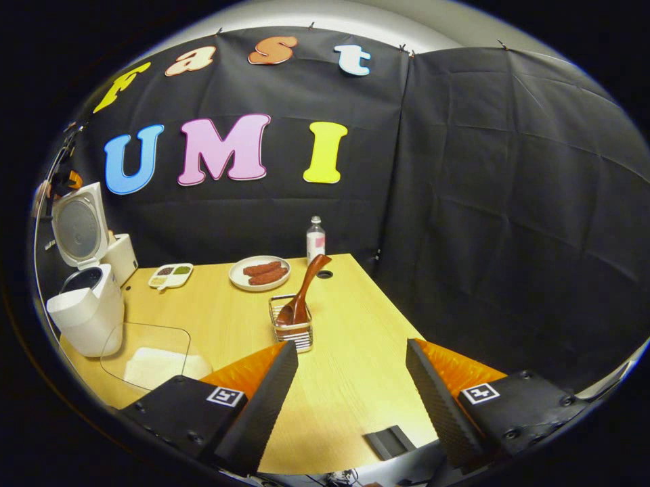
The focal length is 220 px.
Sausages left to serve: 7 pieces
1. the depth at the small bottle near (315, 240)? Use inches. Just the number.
28.3
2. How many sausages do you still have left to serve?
I still have 7 pieces left to serve.
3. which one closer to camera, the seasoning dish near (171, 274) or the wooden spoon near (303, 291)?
wooden spoon
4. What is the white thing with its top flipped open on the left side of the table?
It looks like a rice cooker.
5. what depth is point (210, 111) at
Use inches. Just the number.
24.4
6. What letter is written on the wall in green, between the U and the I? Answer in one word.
Pink
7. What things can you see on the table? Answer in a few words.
Rice cooker, divided dish, plate, bottle, wire basket, utensil
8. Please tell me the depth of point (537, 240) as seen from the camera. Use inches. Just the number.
17.5
